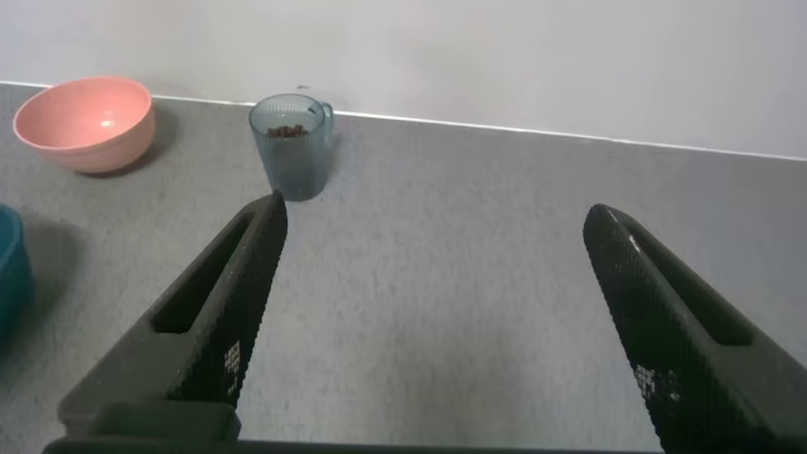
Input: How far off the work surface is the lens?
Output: The camera is at 39.4 centimetres.
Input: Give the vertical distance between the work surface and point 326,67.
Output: Its height is 7.2 centimetres.
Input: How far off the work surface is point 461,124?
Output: It's 0.0 centimetres up.
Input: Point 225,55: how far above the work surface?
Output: Its height is 7.7 centimetres.
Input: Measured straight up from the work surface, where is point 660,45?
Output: It's 15.1 centimetres up.
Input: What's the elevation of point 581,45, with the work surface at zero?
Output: It's 13.9 centimetres up.
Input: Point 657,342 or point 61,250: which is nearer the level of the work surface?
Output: Point 61,250 is lower.
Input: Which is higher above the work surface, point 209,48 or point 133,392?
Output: Point 133,392 is higher.
